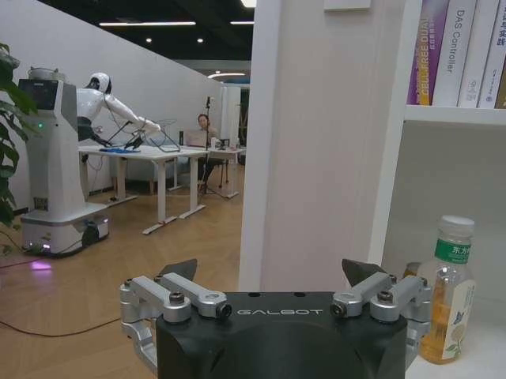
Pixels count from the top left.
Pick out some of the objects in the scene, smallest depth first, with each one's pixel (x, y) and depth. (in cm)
1. white book: [485, 13], 38.2 cm
2. white book: [460, 14], 39.2 cm
3. plastic tea bottle: [452, 283], 40.5 cm
4. purple book: [428, 47], 40.7 cm
5. white table: [154, 155], 300.5 cm
6. laptop: [192, 138], 443.7 cm

